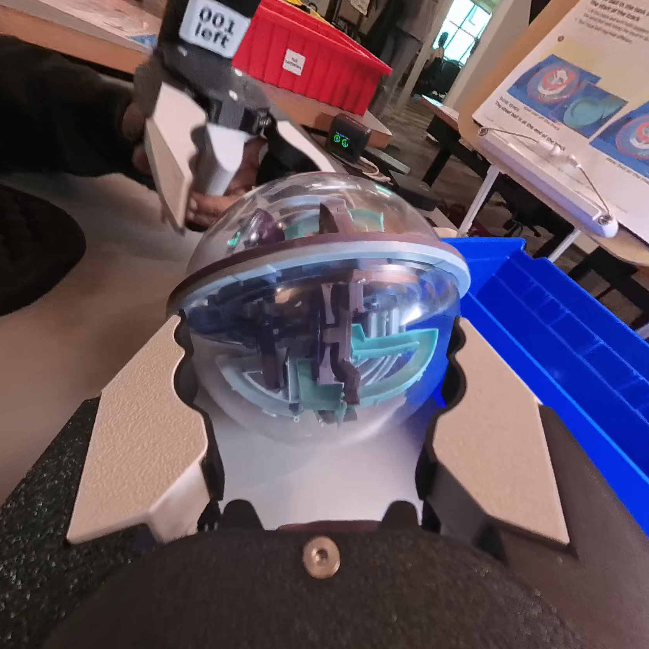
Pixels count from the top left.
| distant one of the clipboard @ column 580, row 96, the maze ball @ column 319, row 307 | The clipboard |
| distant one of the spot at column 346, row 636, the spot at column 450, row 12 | The spot at column 450, row 12 |
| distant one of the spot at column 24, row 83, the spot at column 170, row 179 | The spot at column 24, row 83 |
